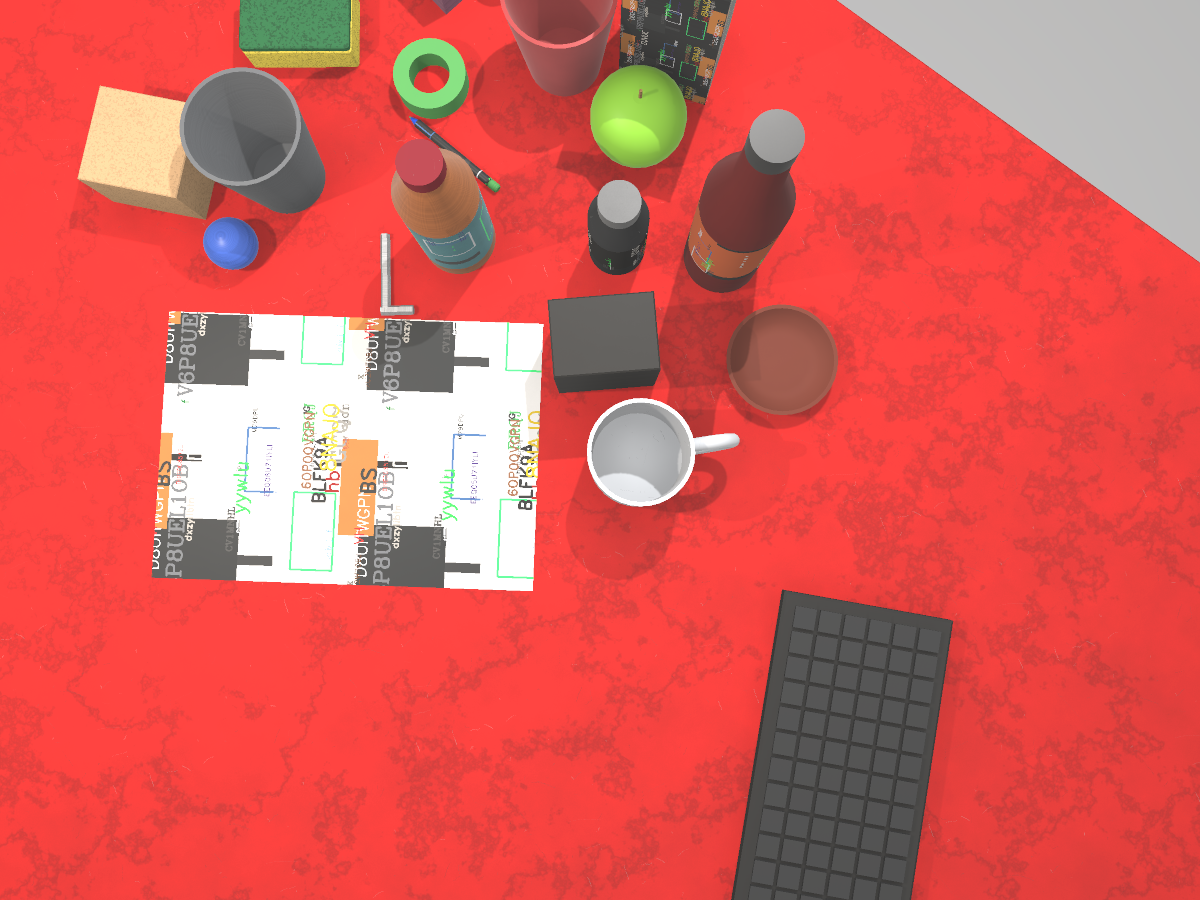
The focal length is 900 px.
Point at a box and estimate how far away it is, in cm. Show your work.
Pixel: (142, 155)
Opposite edges: (140, 206), (162, 98)
Span in pixels = √((162 - 140)² + (206 - 98)²) = 110 px
Real span ≈ 8.3 cm
Depth = focal length × real span / span in pixels = 900 × 8.3 / 110 = 67.9 cm
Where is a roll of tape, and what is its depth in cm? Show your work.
Pixel: (422, 59)
Opposite edges: (413, 42), (449, 114)
Span in pixels = √((449 - 413)² + (114 - 42)²) = 80 px
Real span ≈ 6.2 cm
Depth = focal length × real span / span in pixels = 900 × 6.2 / 80 = 69.8 cm
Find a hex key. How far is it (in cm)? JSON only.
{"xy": [387, 282], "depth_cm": 71.2}
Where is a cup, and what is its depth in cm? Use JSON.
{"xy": [561, 27], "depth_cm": 72.8}
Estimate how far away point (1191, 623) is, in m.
0.699
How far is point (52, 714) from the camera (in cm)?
69.7
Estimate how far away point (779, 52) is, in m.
0.730
